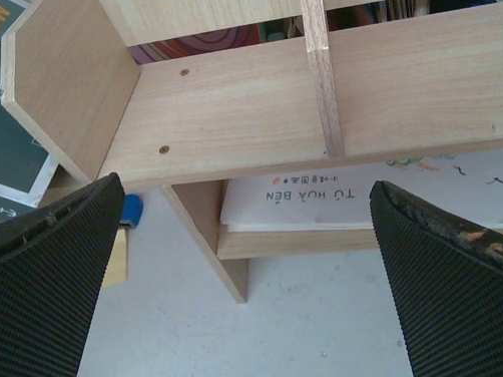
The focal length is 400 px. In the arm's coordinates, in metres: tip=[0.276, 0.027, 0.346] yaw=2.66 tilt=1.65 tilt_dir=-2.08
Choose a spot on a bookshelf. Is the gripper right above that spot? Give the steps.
Bookshelf: at (475, 78)
Going straight down, the gripper lands at: (287, 289)
Error right in the picture: about 0.145 m
Error up in the picture: about 0.137 m
Picture right, in the arm's axes = (cos(yaw), sin(yaw)) = (cos(2.66), sin(2.66)) = (-0.886, 0.463)
Picture up, in the arm's axes = (-sin(yaw), cos(yaw)) = (-0.463, -0.886)
Move = error right * picture right + error up * picture up = 0.145 * (-0.886, 0.463) + 0.137 * (-0.463, -0.886) = (-0.192, -0.054) m
New position = tip + move = (0.276, 0.027) + (-0.192, -0.054) = (0.084, -0.027) m
Length of the move = sqrt((-0.192)^2 + (-0.054)^2) = 0.199 m
Lined up (within 0.02 m)? 0.199 >= 0.02, so no
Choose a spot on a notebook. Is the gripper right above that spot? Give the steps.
Notebook: at (497, 189)
Going straight down, the gripper lands at: (287, 289)
Error right in the picture: about 0.171 m
Error up in the picture: about 0.115 m
Picture right, in the arm's axes = (cos(yaw), sin(yaw)) = (cos(2.66), sin(2.66)) = (-0.886, 0.463)
Picture up, in the arm's axes = (-sin(yaw), cos(yaw)) = (-0.463, -0.886)
Move = error right * picture right + error up * picture up = 0.171 * (-0.886, 0.463) + 0.115 * (-0.463, -0.886) = (-0.205, -0.023) m
New position = tip + move = (0.276, 0.027) + (-0.205, -0.023) = (0.071, 0.004) m
Length of the move = sqrt((-0.205)^2 + (-0.023)^2) = 0.206 m
Lined up (within 0.02 m)? 0.206 >= 0.02, so no
